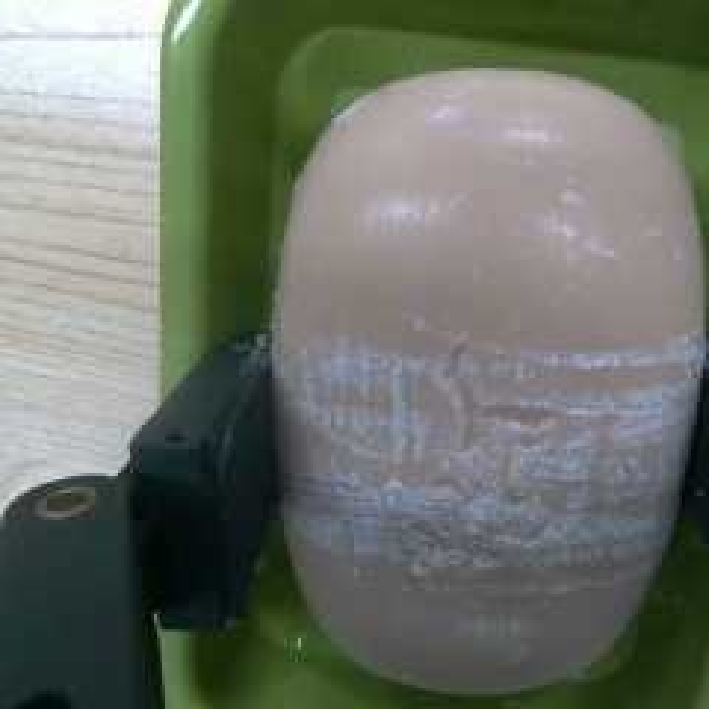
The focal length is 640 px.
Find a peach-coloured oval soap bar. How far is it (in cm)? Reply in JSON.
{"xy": [491, 347], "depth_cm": 6.3}
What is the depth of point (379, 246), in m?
0.061
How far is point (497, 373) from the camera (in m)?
0.064
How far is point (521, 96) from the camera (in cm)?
6.2
